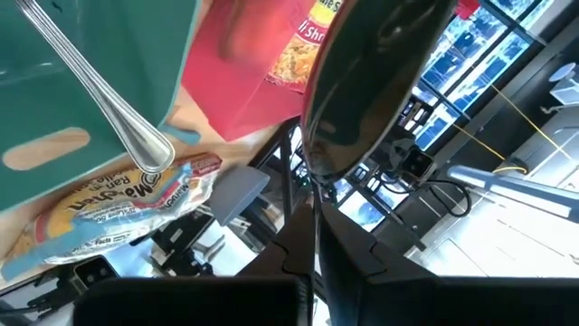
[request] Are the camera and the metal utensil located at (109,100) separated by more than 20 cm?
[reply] No.
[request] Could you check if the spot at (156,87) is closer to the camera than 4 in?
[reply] No.
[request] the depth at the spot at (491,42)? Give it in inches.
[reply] 146.6
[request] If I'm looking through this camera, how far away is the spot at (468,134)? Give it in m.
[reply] 4.084
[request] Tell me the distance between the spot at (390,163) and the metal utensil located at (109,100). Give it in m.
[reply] 0.442
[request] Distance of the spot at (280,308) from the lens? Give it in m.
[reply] 0.036
